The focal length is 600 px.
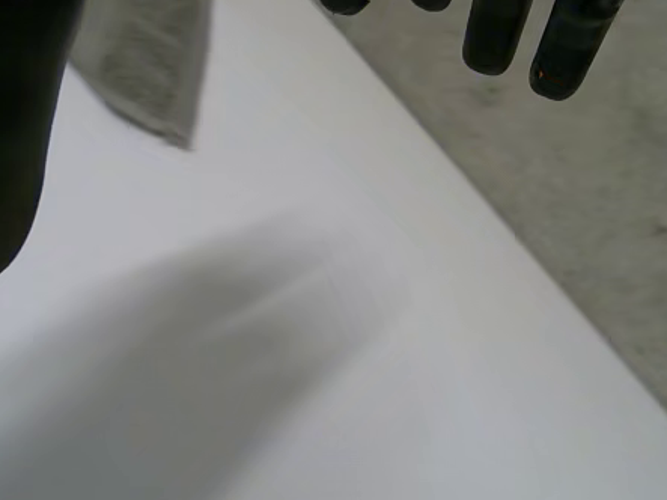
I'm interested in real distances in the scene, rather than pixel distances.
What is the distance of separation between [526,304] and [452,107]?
0.21m

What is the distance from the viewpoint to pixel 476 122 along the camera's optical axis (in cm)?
59.6

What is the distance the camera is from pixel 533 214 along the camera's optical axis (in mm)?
593

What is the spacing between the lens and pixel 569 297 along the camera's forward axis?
0.59m

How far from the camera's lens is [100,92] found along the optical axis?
329mm

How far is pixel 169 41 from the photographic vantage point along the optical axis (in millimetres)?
411

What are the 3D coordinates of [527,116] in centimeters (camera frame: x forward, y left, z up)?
(56.9, -18.7, 12.9)

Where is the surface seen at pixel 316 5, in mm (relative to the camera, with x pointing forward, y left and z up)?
(644, 18, 272)

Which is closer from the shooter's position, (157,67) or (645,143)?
(157,67)

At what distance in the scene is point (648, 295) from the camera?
0.56 meters

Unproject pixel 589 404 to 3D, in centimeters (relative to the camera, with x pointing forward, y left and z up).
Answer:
(49.3, -20.8, -12.5)

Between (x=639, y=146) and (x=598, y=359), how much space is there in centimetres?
19.6

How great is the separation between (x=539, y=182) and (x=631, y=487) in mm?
273

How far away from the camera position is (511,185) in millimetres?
596

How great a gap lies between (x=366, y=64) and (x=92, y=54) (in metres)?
0.34

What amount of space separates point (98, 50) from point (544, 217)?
43.2 centimetres

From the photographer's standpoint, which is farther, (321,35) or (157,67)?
(321,35)

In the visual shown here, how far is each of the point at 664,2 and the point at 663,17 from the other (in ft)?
0.04

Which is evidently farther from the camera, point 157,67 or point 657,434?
point 657,434

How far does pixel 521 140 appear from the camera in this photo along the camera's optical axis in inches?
22.77

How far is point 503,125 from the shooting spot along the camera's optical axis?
583mm
